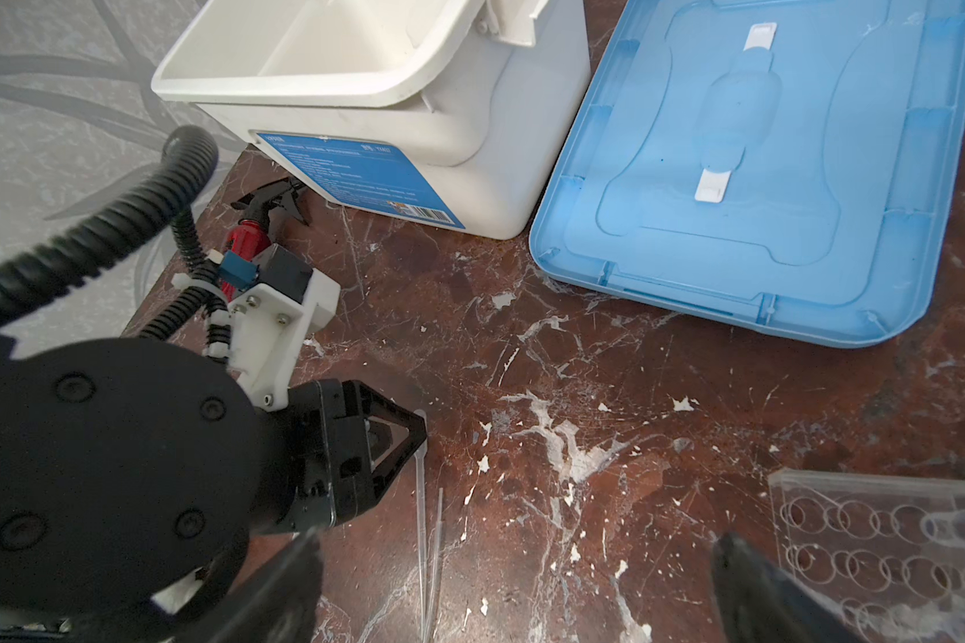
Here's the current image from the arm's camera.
(1) In the camera's view, shifting the gripper which way, right or left, would widen the sideways gap to the blue lid?
Solution: Left.
(2) To back off from the blue lid, should the gripper head left or right in the camera's view?
Solution: Left.
